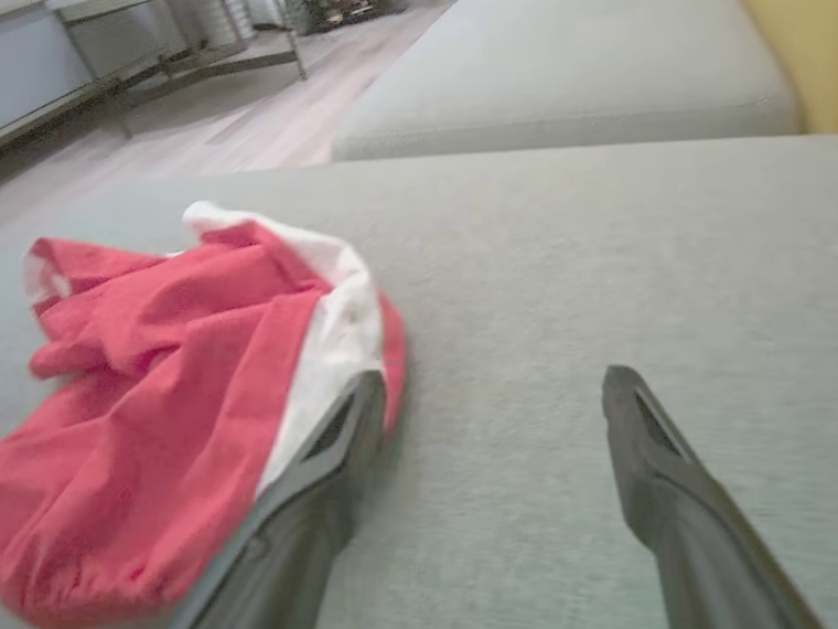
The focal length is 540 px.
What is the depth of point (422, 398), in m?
0.24
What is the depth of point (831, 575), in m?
0.17
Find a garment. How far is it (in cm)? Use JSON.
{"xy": [213, 340], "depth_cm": 21.0}
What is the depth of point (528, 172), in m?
0.40
